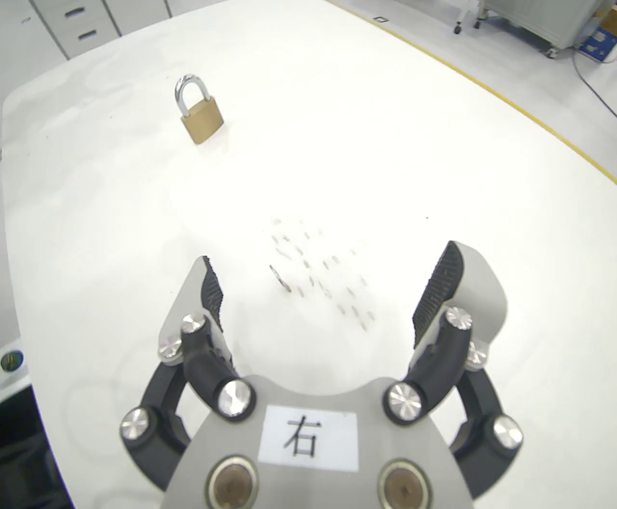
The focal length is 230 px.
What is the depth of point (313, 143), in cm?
25.4
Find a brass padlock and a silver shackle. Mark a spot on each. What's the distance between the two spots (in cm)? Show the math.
Brass padlock: pixel (202, 121), depth ≈ 24.8 cm
Silver shackle: pixel (189, 78), depth ≈ 21.2 cm
Difference in the image plane ≈ 2.4 cm
Depth difference = 24.8 − 21.2 = 3.6 cm
Total distance = √(difference in the image plane² + depth difference²) = √(2.4² + 3.6²) = 4.3 cm
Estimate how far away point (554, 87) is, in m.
1.657
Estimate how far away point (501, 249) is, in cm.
20.0
